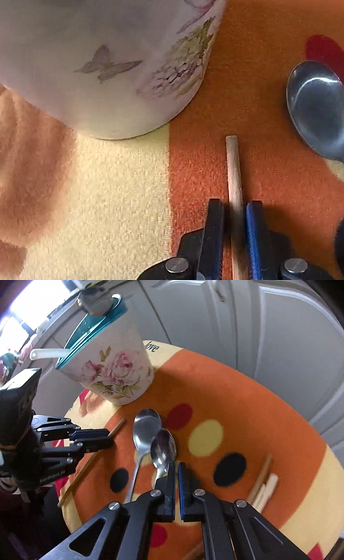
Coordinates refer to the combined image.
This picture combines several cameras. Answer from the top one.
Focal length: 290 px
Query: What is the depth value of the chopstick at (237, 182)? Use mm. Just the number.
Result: 118
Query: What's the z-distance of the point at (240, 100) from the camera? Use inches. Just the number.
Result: 5.4
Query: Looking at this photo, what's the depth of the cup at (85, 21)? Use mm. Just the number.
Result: 56
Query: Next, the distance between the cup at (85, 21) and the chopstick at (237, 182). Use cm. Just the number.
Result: 8.8
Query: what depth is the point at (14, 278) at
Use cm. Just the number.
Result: 11.5
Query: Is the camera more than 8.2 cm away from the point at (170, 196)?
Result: yes
